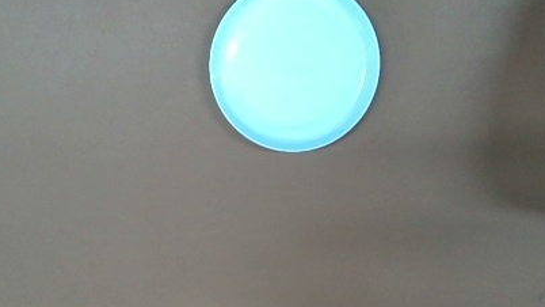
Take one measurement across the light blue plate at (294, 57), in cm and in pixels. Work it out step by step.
True span ≈ 18.4 cm
Edges: (210, 64), (378, 64)
Apparent span = 378 − 210 = 168 px
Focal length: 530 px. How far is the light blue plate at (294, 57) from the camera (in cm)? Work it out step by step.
Distance = focal length × true span ÷ apparent span = 530 × 18.4 ÷ 168 = 58.0 cm
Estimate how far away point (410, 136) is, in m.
0.605
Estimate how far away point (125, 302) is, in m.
0.664
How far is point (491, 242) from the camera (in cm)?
63.1
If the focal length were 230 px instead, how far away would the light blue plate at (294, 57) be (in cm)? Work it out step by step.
Distance = focal length × true span ÷ apparent span = 230 × 18.4 ÷ 168 = 25.2 cm
